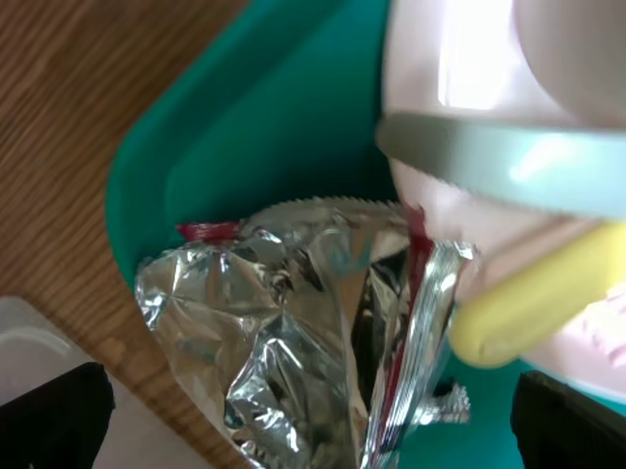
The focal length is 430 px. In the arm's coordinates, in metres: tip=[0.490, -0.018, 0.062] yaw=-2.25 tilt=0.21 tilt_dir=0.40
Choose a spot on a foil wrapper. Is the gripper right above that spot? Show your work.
Foil wrapper: at (295, 305)
Where the gripper would land: (328, 321)
Offset right in the picture ≈ -0.010 m
Offset up in the picture ≈ 0.002 m
Picture right, in the arm's axes = (cos(yaw), sin(yaw)) = (cos(-2.25), sin(-2.25)) = (-0.628, -0.778)
Picture up, in the arm's axes = (-sin(yaw), cos(yaw)) = (0.778, -0.628)
Move = offset right × picture right + offset up × picture up = -0.010 × (-0.628, -0.778) + 0.002 × (0.778, -0.628) = (0.008, 0.007) m
Target = tip + move = (0.490, -0.018) + (0.008, 0.007) = (0.498, -0.011) m
Distance to move = √(0.008² + 0.007²) = 0.011 m
Lined up (within 0.02 m)? 0.011 < 0.02, so yes
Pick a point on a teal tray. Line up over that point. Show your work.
Teal tray: at (249, 141)
Where the gripper would land: (328, 321)
Offset right in the picture ≈ -0.032 m
Offset up in the picture ≈ 0.045 m
Picture right, in the arm's axes = (cos(yaw), sin(yaw)) = (cos(-2.25), sin(-2.25)) = (-0.628, -0.778)
Picture up, in the arm's axes = (-sin(yaw), cos(yaw)) = (0.778, -0.628)
Move = offset right × picture right + offset up × picture up = -0.032 × (-0.628, -0.778) + 0.045 × (0.778, -0.628) = (0.055, -0.003) m
Target = tip + move = (0.490, -0.018) + (0.055, -0.003) = (0.545, -0.021) m
Distance to move = √(0.055² + (-0.003)²) = 0.055 m
Lined up before moving (within 0.02 m)? 0.055 ≥ 0.02, so no
